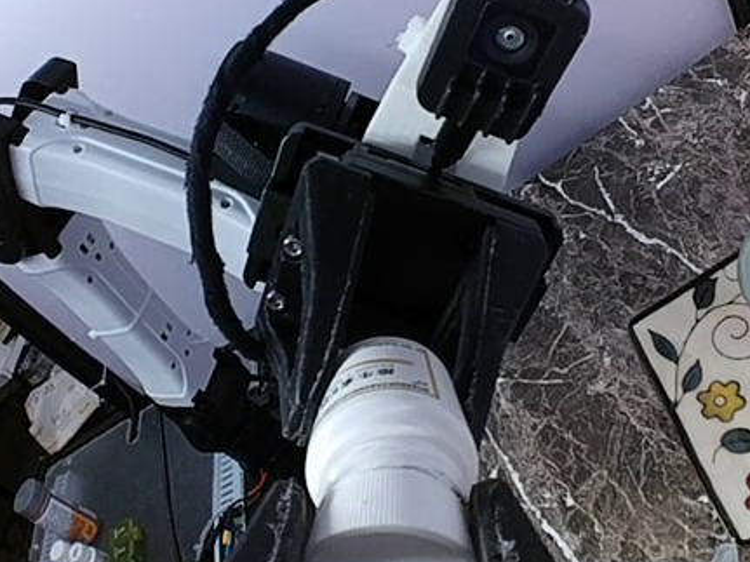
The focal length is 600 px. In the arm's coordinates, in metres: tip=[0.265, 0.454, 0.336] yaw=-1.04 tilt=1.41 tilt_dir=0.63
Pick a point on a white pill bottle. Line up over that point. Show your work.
White pill bottle: pixel (390, 448)
Spot straight below the gripper: (389, 507)
Error right in the image ≈ 0.005 m
Error up in the image ≈ 0.008 m
Image right, in the arm's axes = (cos(yaw), sin(yaw)) = (cos(-1.04), sin(-1.04)) = (0.506, -0.862)
Image up, in the arm's axes = (-sin(yaw), cos(yaw)) = (0.862, 0.506)
Move = error right × image right + error up × image up = 0.005 × (0.506, -0.862) + 0.008 × (0.862, 0.506) = (0.009, 0.000) m
New position = tip + move = (0.265, 0.454) + (0.009, 0.000) = (0.274, 0.454) m
Length of the move = √(0.009² + 0.000²) = 0.009 m
Already lined up (within 0.02 m)? 0.009 < 0.02, so yes
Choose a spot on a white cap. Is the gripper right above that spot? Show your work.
White cap: pixel (390, 550)
Spot straight below the gripper: (389, 507)
Error right in the image ≈ 0.005 m
Error up in the image ≈ -0.012 m
Image right, in the arm's axes = (cos(yaw), sin(yaw)) = (cos(-1.04), sin(-1.04)) = (0.506, -0.862)
Image up, in the arm's axes = (-sin(yaw), cos(yaw)) = (0.862, 0.506)
Move = error right × image right + error up × image up = 0.005 × (0.506, -0.862) + (-0.012) × (0.862, 0.506) = (-0.008, -0.010) m
New position = tip + move = (0.265, 0.454) + (-0.008, -0.010) = (0.257, 0.444) m
Length of the move = √((-0.008)² + (-0.010)²) = 0.013 m
Lined up (within 0.02 m)? 0.013 < 0.02, so yes
